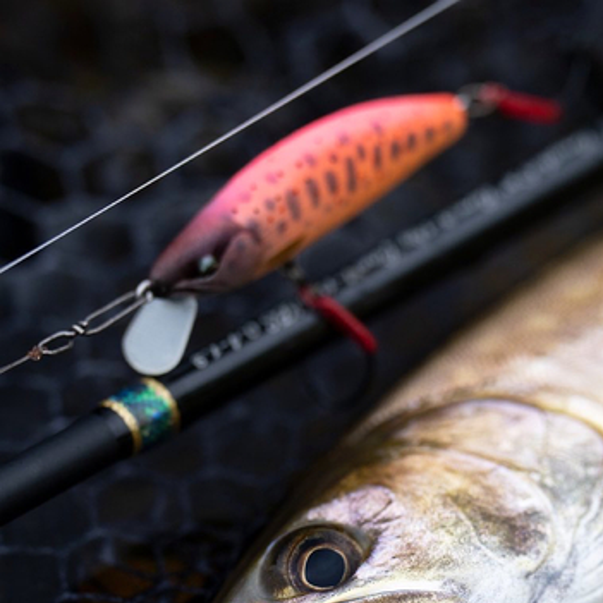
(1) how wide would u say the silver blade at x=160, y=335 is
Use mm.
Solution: 8mm
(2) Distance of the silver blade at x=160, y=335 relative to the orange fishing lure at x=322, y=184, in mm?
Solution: 29mm
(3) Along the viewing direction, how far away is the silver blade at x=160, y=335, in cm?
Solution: 21.1cm
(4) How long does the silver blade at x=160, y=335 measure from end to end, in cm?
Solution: 1.2cm
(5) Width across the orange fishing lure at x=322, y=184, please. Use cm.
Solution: 1.3cm
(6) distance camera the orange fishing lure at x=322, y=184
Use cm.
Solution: 21.3cm
